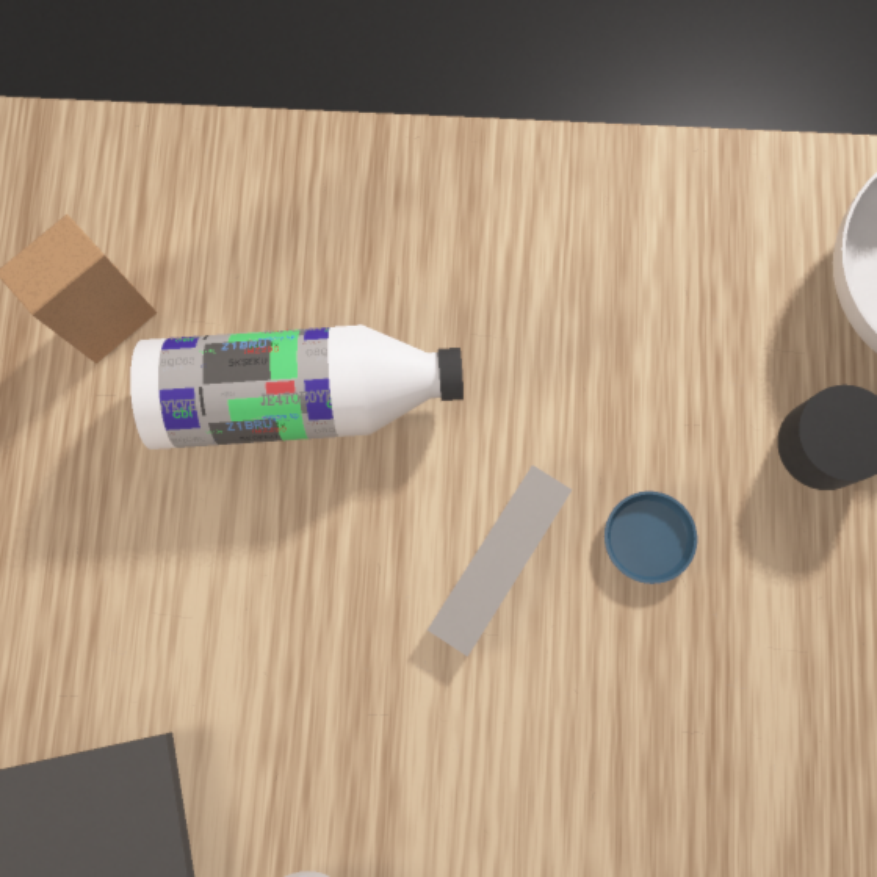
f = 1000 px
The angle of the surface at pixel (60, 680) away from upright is 90°.
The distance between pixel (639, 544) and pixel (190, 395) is 27 centimeters.
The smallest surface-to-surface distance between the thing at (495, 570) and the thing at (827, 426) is 13 centimeters.
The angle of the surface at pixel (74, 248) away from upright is 90°.
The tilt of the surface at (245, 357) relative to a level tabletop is 18°.
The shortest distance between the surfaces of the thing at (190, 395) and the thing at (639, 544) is 11 centimeters.
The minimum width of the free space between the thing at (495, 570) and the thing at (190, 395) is 6 centimeters.
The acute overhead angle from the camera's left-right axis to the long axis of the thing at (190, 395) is 4°.
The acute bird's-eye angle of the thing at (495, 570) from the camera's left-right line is 57°.
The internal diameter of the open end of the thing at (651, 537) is 5 centimeters.
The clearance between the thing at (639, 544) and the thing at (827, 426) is 7 centimeters.
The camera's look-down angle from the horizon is 79°.
